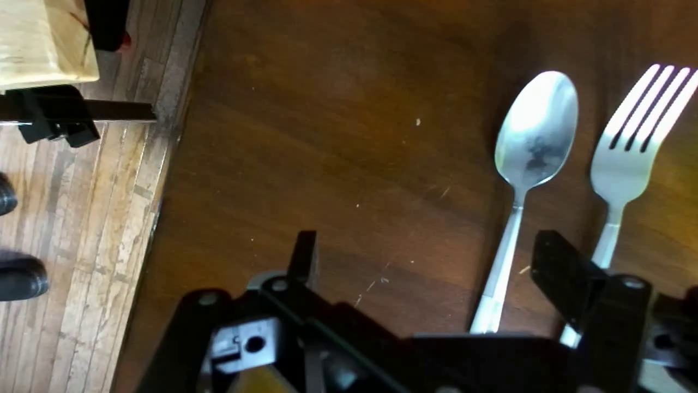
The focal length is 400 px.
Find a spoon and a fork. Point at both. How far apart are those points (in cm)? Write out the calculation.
Spoon: pixel (536, 129), depth: about 19.2 cm
Fork: pixel (627, 168), depth: about 19.4 cm
Gap across the image: about 4.9 cm
Depth gap = 19.4 - 19.2 = 0.2 cm
Straight-line distance = sqrt(gap across the image^2 + depth gap^2) = sqrt(4.9^2 + 0.2^2) = 4.9 cm
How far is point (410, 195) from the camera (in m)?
0.21
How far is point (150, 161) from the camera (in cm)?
107.8
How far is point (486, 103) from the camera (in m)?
0.20
